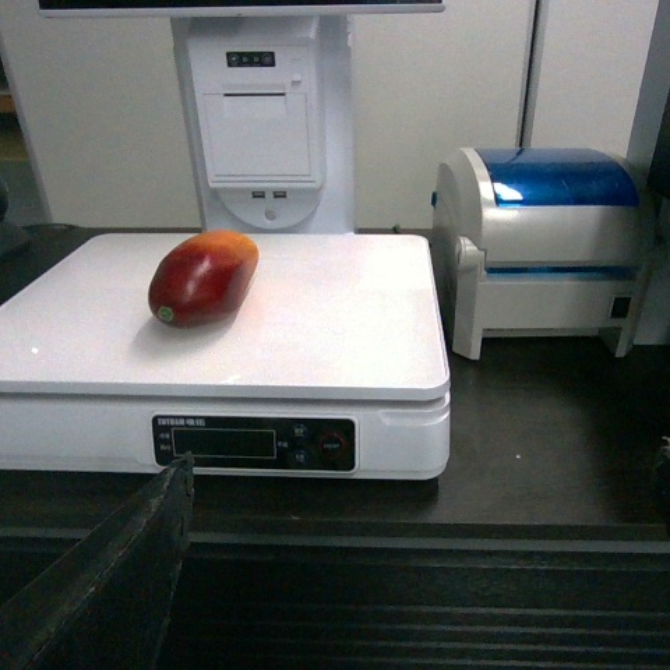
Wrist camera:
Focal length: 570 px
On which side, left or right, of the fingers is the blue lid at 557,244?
right
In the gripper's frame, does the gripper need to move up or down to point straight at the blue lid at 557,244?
down
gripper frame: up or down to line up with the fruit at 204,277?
down
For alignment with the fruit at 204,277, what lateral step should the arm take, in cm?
12.2 left
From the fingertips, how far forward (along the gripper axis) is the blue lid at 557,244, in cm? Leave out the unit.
38.9
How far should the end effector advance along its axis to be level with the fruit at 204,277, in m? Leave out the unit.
0.281
